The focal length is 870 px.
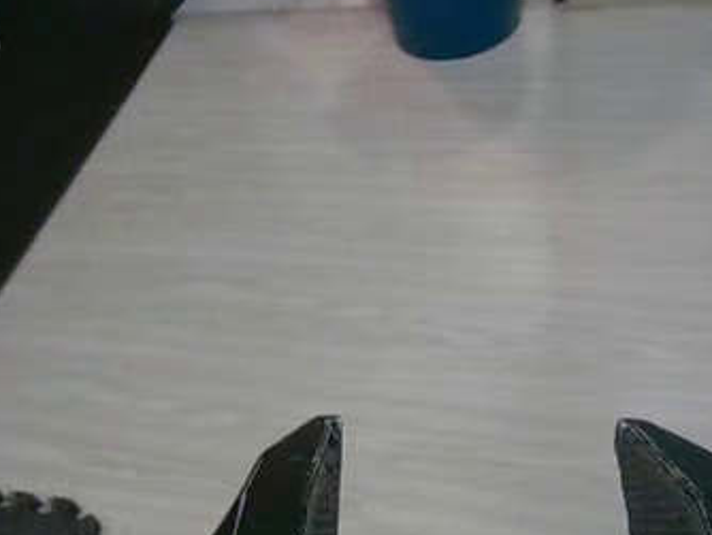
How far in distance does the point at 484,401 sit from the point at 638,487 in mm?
852

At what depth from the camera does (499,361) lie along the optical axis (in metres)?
0.970

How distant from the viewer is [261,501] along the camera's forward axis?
0.284ft

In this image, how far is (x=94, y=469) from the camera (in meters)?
1.012

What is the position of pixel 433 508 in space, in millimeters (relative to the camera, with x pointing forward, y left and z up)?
(868, -76, -243)

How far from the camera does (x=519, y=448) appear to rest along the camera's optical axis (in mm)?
889

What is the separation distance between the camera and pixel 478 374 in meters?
0.965

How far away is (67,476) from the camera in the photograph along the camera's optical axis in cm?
101.8

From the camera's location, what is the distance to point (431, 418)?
0.939 meters

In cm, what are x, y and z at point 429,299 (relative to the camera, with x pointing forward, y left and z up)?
(106.1, -8.6, -4.1)

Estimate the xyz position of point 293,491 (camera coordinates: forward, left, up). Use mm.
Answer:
(89, 7, -23)

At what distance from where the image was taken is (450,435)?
918 mm

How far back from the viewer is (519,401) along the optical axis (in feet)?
3.043
